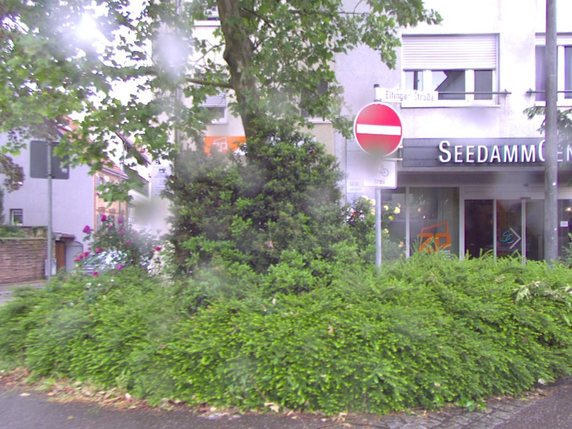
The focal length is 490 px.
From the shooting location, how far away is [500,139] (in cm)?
1104

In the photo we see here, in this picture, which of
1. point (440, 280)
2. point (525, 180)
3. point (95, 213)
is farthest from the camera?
point (95, 213)

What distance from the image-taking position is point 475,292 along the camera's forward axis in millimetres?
5204

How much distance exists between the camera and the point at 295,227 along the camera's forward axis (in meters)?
5.61

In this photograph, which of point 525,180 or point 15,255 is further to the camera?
point 15,255

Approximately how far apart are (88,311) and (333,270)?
2795 mm

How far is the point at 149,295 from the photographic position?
554cm

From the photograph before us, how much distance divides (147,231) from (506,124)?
813 cm

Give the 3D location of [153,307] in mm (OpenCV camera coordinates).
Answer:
(-1453, 982, 5282)

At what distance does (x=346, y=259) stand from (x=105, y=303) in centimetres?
281

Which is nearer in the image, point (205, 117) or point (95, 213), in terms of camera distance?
point (205, 117)

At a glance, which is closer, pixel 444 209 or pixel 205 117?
pixel 205 117

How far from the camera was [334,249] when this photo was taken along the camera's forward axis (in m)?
5.65

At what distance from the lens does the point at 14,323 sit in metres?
6.02

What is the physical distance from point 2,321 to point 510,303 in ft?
20.0

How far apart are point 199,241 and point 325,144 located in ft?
6.60

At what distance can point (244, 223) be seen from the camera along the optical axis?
6.13 metres

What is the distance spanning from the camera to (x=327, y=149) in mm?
6427

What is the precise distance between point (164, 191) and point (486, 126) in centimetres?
772

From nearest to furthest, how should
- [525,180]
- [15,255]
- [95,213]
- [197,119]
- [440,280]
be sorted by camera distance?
[440,280]
[197,119]
[525,180]
[15,255]
[95,213]

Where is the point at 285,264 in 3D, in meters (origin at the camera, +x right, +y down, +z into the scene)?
(-0.01, 0.53, 5.31)

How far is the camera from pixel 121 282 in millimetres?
6416

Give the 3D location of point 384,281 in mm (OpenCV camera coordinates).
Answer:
(1031, 687, 5158)
